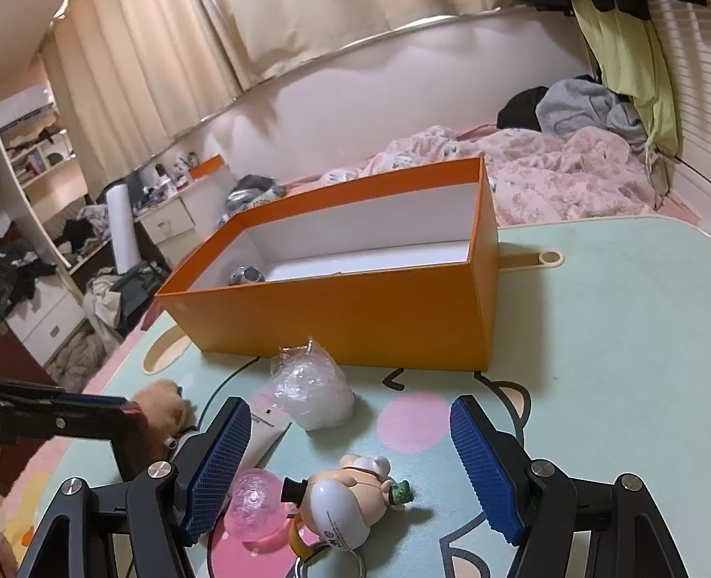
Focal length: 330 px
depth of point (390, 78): 1229 millimeters.
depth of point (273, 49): 1219 millimeters.
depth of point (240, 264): 322 millimeters.
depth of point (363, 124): 1398 millimeters.
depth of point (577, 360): 138 millimeters.
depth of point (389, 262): 269 millimeters.
